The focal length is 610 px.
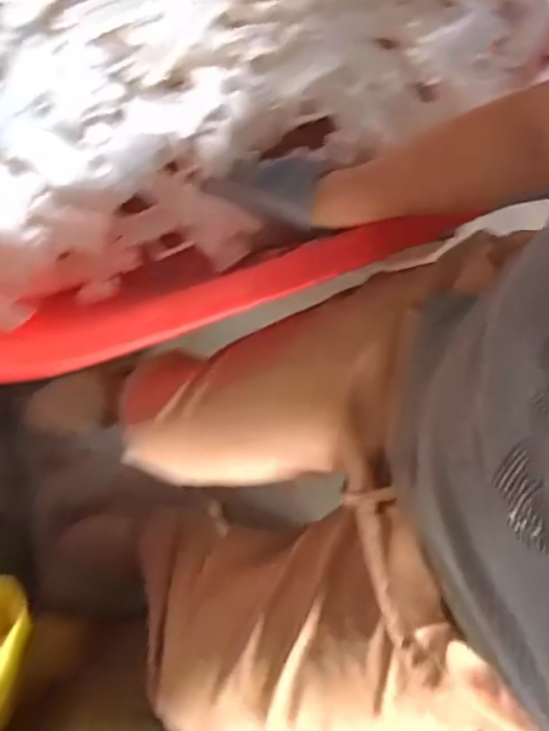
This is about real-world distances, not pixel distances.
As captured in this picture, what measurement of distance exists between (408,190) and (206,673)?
46.0 cm

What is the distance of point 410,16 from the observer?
0.615m

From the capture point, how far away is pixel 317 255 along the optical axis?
0.535 m

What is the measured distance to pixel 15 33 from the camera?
1.899 feet

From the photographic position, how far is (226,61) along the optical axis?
634 millimetres

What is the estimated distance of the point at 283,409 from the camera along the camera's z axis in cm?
55.1

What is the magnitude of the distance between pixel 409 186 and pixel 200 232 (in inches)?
10.95

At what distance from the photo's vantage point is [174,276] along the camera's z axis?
0.678 meters

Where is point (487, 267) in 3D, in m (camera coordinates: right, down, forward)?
(0.168, -0.084, 0.464)

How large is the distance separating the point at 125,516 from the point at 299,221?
0.666m

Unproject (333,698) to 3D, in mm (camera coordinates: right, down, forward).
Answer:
(50, 256, 559)

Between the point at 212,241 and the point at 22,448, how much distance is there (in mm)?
524

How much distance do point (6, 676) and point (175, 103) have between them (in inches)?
23.84

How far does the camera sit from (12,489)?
981 mm

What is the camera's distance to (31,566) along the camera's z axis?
0.980 metres

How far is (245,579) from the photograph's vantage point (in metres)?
0.668

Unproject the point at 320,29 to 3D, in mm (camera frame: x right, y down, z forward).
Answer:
(53, -387, 623)
